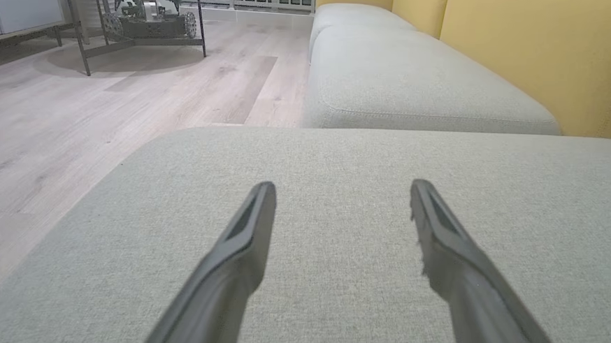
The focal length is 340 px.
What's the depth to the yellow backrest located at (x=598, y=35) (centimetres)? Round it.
63 cm
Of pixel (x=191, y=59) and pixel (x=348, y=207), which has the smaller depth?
pixel (x=348, y=207)
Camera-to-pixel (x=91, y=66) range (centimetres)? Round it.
195 cm
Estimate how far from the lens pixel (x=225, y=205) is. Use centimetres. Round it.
35 cm
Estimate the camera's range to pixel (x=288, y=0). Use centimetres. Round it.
340 cm
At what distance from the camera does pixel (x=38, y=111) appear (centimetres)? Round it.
144 cm
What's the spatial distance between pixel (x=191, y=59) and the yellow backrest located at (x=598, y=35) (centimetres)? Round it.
204 cm
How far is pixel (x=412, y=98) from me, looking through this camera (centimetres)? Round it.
70 cm
